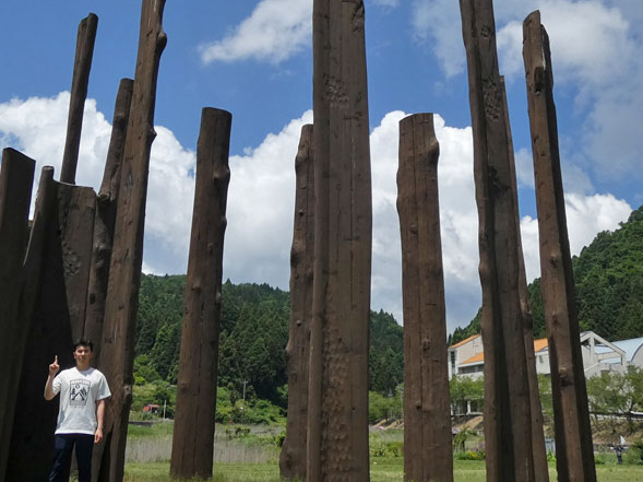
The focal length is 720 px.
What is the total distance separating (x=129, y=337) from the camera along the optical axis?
21.5 feet

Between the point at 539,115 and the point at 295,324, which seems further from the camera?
the point at 295,324

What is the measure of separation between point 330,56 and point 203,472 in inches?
251

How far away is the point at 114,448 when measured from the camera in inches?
255

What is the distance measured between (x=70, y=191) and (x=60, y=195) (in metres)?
0.12

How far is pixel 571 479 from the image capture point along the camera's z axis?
788 cm

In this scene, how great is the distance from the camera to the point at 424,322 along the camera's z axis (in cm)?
1004

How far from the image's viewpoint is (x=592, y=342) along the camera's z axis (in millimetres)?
68772

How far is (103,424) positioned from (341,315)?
2.32 m

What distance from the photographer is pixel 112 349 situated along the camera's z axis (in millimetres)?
6607

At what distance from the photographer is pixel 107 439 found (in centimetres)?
646

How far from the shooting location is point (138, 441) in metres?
16.3

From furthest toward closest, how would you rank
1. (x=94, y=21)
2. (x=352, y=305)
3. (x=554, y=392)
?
(x=94, y=21)
(x=554, y=392)
(x=352, y=305)

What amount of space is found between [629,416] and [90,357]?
44137 mm

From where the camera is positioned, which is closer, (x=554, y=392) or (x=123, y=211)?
(x=123, y=211)

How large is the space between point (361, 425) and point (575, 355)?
3.12 meters

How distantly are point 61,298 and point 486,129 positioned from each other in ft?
14.6

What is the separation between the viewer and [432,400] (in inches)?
392

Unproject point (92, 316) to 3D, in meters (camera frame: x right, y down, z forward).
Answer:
(-2.20, 0.72, 6.82)

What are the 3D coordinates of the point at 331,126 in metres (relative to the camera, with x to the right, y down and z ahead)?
(0.09, -1.07, 6.72)

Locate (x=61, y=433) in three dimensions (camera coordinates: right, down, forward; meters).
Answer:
(-2.25, 1.66, 6.21)

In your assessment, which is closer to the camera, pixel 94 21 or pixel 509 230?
pixel 509 230

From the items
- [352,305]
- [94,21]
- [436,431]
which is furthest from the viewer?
[94,21]
